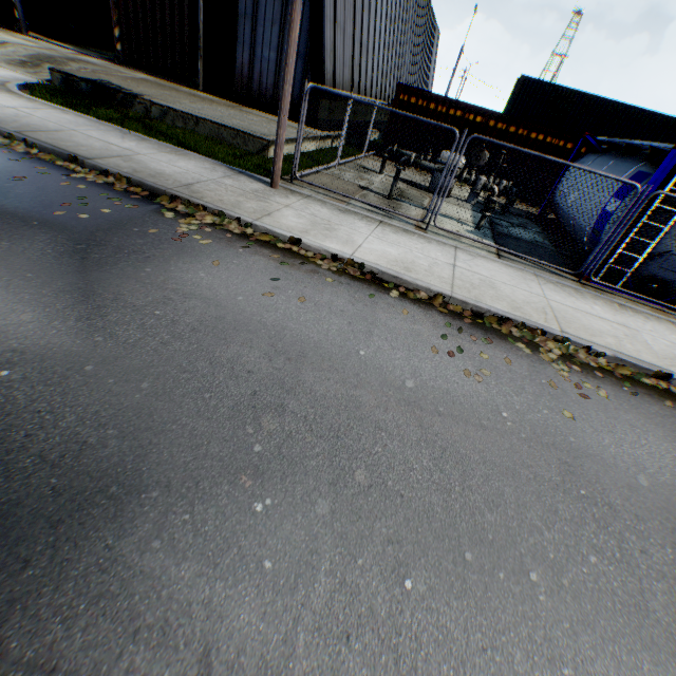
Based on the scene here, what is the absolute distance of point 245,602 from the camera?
6.55 feet

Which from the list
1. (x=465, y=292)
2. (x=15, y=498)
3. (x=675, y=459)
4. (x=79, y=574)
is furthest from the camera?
(x=465, y=292)

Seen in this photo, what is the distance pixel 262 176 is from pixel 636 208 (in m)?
8.42

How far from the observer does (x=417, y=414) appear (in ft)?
11.7

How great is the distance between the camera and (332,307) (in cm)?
485

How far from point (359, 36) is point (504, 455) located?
21877mm

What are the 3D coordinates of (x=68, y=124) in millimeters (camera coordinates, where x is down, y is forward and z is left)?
(-5260, 8312, 6637)

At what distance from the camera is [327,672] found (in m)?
1.85

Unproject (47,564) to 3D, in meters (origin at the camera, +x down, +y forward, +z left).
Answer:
(1.29, 1.92, 1.65)

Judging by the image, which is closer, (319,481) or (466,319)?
(319,481)

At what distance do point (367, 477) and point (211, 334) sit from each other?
227 centimetres

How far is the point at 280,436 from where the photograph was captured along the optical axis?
2.95 m

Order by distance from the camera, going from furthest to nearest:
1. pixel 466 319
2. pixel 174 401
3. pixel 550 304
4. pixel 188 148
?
pixel 188 148, pixel 550 304, pixel 466 319, pixel 174 401

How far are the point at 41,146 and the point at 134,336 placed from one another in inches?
249

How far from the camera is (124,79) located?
1324 cm

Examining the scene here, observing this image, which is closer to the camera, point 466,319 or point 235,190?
point 466,319

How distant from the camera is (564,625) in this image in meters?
2.30

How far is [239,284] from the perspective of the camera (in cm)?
475

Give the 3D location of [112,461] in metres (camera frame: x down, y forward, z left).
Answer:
(0.89, 2.45, 1.64)

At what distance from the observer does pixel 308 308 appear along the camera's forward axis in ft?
15.4

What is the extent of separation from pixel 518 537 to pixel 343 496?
4.80ft

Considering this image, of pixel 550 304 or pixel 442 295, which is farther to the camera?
pixel 550 304

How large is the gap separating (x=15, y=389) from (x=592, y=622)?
4.66 m
